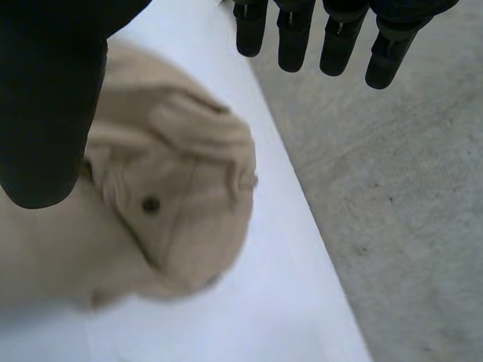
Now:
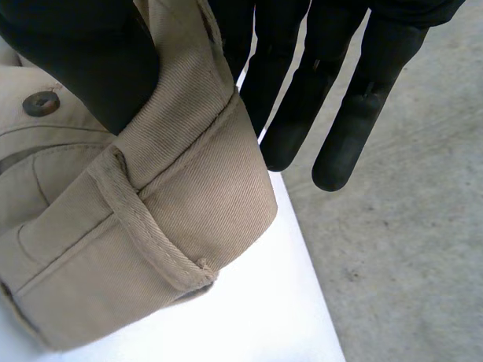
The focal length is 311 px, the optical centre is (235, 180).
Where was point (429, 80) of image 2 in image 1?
[426, 53]
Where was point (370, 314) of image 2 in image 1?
[380, 286]
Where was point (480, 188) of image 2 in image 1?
[482, 156]
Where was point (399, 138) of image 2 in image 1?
[399, 113]
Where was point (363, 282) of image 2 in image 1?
[372, 255]
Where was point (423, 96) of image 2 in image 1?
[421, 69]
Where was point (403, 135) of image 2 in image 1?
[403, 111]
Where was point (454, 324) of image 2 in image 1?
[462, 291]
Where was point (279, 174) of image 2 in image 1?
[288, 158]
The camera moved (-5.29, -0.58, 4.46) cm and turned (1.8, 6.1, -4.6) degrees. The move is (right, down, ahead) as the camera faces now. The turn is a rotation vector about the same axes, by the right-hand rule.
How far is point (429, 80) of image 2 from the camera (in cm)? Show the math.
Match in image 1: (426, 53)
Lens distortion: small
Without the rotation = (426, 53) rotated by (-1.8, -6.1, 4.6) degrees = (390, 84)
Shift in x = 390 - 429 = -39 px
Pixels from centre = 390 - 235 = 155 px
Depth = (focal length · move right - pixels from centre · move ahead) / shift = (311 · (-5.29) - 155 · 4.46) / (-39) = (-1645.19 - 691.3) / (-39) = -2336.49 / (-39) = 59.9 cm
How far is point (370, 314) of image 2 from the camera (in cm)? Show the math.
Match in image 1: (380, 286)
Lens distortion: small
Without the rotation = (380, 286) rotated by (-1.8, -6.1, 4.6) degrees = (334, 302)
Shift in x = 334 - 370 = -36 px
Pixels from centre = 334 - 235 = 99 px
Depth = (focal length · move right - pixels from centre · move ahead) / shift = (311 · (-5.29) - 99 · 4.46) / (-36) = (-1645.19 - 441.54) / (-36) = -2086.73 / (-36) = 58.0 cm
